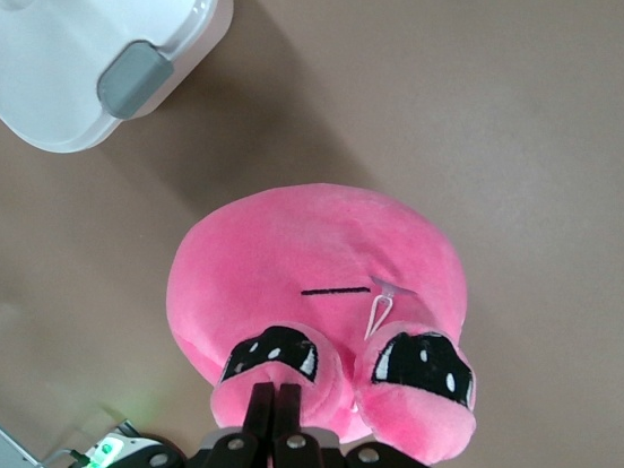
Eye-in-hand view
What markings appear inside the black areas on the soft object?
Small white shapes
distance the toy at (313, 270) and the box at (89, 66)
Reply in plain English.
A straight line from the toy at (313, 270) to the box at (89, 66) would be 27.8 centimetres long.
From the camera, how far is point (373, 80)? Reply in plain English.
The distance from the camera to point (373, 80) is 47.6 centimetres.
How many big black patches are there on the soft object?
There are two big black patches.
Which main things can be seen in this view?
A pink plush toy, a white plastic container with a grey latch, and a black gripper are in view.
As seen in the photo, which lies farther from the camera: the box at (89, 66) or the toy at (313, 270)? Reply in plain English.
Of the box at (89, 66) and the toy at (313, 270), the more distant from the viewpoint is the box.
